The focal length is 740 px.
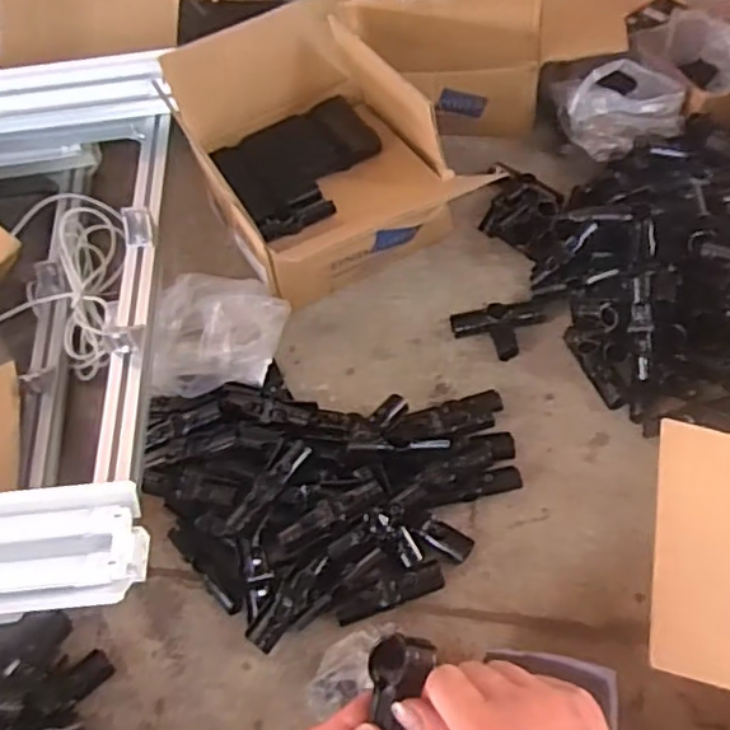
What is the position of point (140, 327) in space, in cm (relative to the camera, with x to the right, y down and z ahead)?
(-28.1, -4.7, 93.2)

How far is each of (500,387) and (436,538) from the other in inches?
9.38

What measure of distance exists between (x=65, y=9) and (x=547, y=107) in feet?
2.981

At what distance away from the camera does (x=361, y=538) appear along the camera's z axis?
2.853 feet

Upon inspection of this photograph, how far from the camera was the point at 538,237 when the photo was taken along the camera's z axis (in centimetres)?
109.3

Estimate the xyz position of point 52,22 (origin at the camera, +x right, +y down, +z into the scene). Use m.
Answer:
(-0.578, -0.635, 1.379)

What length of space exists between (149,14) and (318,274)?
0.784 meters

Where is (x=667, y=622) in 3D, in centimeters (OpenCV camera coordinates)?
(27.5, 23.5, 67.9)

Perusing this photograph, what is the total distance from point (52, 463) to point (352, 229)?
20.67 inches

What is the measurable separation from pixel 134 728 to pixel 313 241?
64.6cm

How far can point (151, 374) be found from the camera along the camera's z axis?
0.963 metres

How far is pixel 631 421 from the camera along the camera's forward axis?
3.183 feet

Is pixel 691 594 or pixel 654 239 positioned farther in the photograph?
pixel 654 239

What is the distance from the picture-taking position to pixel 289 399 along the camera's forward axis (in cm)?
102.1

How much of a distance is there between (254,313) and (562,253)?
449 millimetres

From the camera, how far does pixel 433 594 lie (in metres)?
0.869

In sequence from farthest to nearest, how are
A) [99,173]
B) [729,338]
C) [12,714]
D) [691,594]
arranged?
1. [99,173]
2. [729,338]
3. [12,714]
4. [691,594]

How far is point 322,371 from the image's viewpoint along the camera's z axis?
107.1cm

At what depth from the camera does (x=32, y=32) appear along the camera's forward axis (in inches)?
53.49

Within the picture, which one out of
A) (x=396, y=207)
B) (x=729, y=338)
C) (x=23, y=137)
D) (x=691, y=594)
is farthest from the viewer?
(x=23, y=137)

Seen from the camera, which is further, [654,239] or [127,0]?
[127,0]

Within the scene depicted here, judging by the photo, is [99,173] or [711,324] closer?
[711,324]

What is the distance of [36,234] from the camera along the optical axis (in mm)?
1246
